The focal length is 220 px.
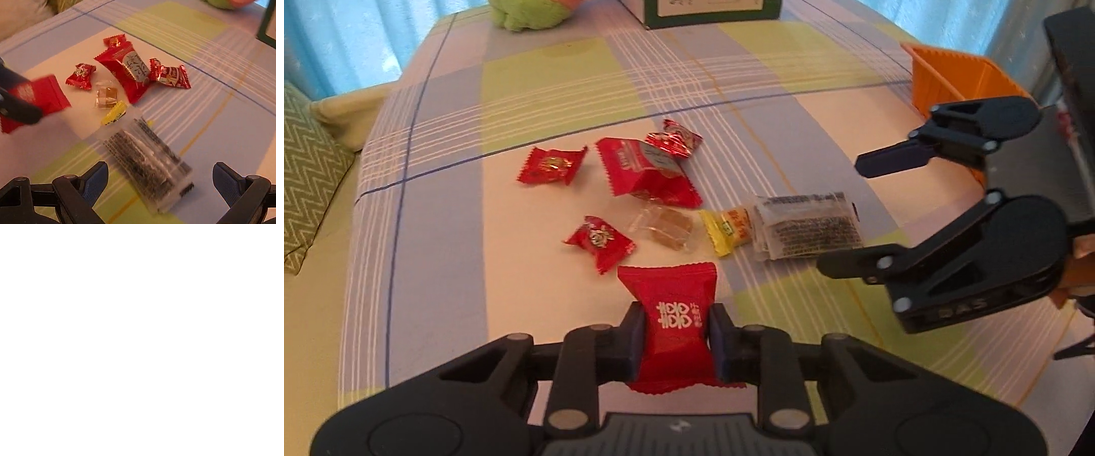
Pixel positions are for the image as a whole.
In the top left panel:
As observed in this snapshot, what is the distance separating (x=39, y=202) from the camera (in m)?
0.08

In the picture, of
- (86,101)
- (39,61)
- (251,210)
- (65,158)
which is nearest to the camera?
(251,210)

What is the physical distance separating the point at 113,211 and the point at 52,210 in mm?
49

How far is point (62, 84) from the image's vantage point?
262 mm

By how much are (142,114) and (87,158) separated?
0.07m

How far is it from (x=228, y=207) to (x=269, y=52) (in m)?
0.29

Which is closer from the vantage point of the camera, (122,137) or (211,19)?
(122,137)

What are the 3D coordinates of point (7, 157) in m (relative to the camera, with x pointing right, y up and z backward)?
(-0.131, -0.044, -0.193)

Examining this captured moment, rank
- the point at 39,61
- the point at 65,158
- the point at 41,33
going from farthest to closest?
1. the point at 41,33
2. the point at 39,61
3. the point at 65,158

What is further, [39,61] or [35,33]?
[35,33]

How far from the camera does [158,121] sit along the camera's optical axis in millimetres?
230

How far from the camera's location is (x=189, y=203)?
174 mm

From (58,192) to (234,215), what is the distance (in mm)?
65

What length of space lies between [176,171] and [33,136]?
0.14m

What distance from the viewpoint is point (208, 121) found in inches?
9.14

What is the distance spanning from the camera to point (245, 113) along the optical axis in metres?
0.24

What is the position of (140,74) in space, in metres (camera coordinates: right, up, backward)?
(0.002, 0.040, -0.242)

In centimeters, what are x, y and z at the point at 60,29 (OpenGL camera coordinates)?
(-13.5, 14.1, -35.0)

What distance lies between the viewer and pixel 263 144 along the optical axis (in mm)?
212

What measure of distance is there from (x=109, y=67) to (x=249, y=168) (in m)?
0.18

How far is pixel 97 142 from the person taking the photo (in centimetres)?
21.1

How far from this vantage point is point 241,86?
0.27 m

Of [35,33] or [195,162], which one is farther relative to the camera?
[35,33]
